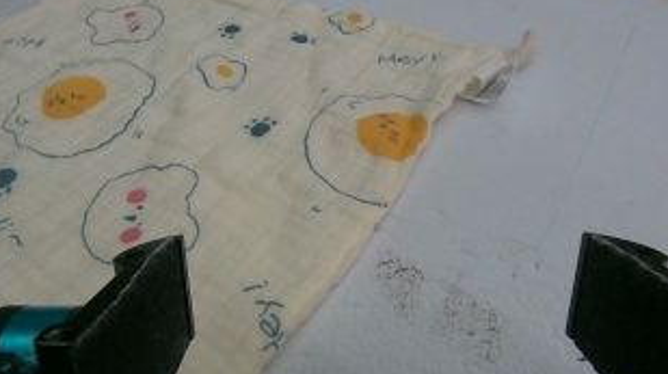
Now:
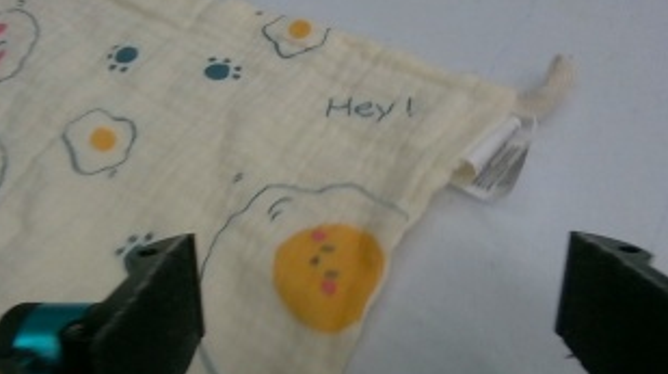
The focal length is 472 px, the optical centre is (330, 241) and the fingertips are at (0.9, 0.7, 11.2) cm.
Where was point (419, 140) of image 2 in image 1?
[443, 70]
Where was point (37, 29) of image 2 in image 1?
[162, 14]
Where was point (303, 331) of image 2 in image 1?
[380, 159]
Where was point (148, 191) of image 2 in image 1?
[261, 97]
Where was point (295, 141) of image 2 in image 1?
[359, 74]
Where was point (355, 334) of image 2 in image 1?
[413, 160]
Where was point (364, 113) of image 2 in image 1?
[404, 61]
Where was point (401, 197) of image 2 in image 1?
[435, 96]
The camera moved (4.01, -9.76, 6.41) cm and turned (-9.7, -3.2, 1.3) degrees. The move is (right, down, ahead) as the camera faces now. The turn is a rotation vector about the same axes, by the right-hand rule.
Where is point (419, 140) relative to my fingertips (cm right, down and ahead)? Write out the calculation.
Match in image 1: (443, 70)
Lens distortion: small
Corrected for the turn = (443, 70) rotated by (9.7, 3.2, -1.3) degrees = (477, -34)
Parallax in y = -34 - 140 = -174 px
Pixels from centre = -34 - 241 = -275 px
Depth = (focal length × move down - pixels from centre × move ahead) / parallax = (472 × (-9.76) - (-275) × 6.41) / (-174) = (-4606.72 - (-1762.75)) / (-174) = -2843.97 / (-174) = 16.3 cm
Right of the camera = (x - centre x) × depth / focal length = (419 - 330) × 16.3 / 472 = 3.1 cm
Down from the camera = (y - centre y) × depth / focal length = (140 - 241) × 16.3 / 472 = -3.5 cm
From the fingertips = (right, down, depth) - fingertips = (3.1, -3.5, 16.3) - (0.9, 0.7, 11.2) = (2.2, -4.2, 5.1) cm
If I closed now, would that point be between the fingertips? no
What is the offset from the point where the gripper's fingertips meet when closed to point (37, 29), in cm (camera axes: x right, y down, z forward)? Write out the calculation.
Match in image 1: (162, 14)
Lens distortion: small
Corrected for the turn = (162, 14) rotated by (9.7, 3.2, -1.3) degrees = (169, -84)
Parallax in x = 169 - 37 = 132 px
Pixels from centre = 169 - 330 = -161 px
Depth = (focal length × move right - pixels from centre × move ahead) / parallax = (472 × 4.01 - (-161) × 6.41) / 132 = (1892.72 - (-1032.01)) / 132 = 2924.73 / 132 = 22.2 cm
Right of the camera ≈ -14.0 cm
Down from the camera ≈ -10.1 cm
From the fingertips = (right, down, depth) - fingertips = (-14.0, -10.1, 22.2) - (0.9, 0.7, 11.2) = (-14.9, -10.8, 11.0) cm
If I closed now, would that point be between the fingertips? no
